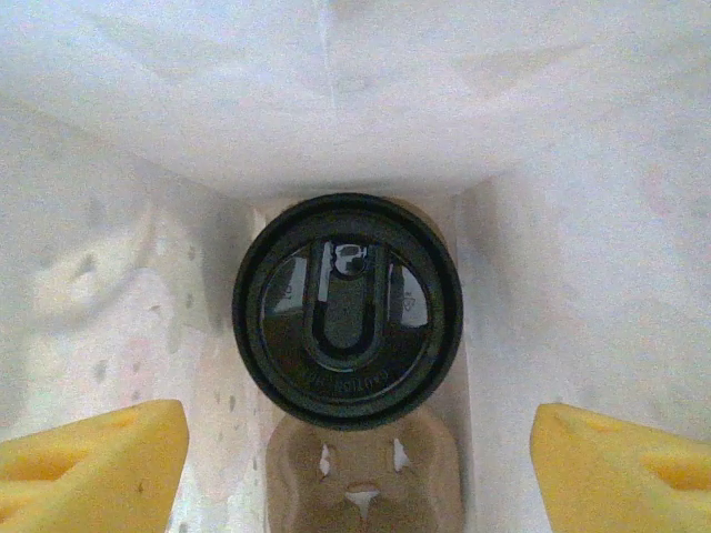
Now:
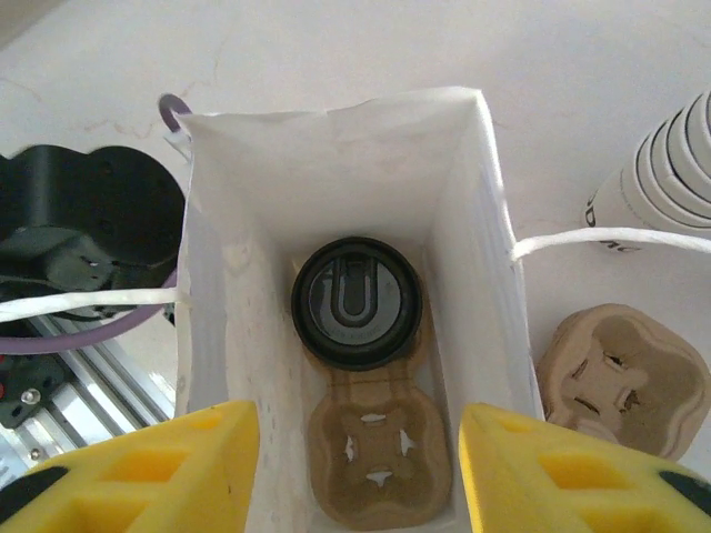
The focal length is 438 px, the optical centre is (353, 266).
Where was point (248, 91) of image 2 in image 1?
out of view
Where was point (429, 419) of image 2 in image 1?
[438, 444]
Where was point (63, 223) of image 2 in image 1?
moved
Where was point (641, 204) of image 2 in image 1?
out of view
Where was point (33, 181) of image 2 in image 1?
moved
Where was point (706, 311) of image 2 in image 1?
out of view
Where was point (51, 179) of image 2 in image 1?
moved
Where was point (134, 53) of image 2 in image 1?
out of view
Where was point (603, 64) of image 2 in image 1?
out of view
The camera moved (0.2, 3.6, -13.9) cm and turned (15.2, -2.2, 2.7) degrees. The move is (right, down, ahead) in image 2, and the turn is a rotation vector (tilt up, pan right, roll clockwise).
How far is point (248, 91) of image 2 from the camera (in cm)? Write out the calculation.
In image 1: out of view, so can't triangulate
Depth ≈ 46.5 cm
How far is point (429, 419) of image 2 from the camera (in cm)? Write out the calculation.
In image 1: (438, 444)
Lens distortion: small
Corrected for the turn = (438, 444) rotated by (-15.2, 2.2, -2.7) degrees = (484, 597)
Parallax in y = 597 - 419 = 178 px
Pixels from centre = 597 - 266 = 331 px
Depth = (focal length * move down - pixels from centre * move ahead) / parallax = (438 * 3.6 - 331 * (-13.9)) / 178 = (1576.8 - (-4600.9)) / 178 = 6177.7 / 178 = 34.7 cm
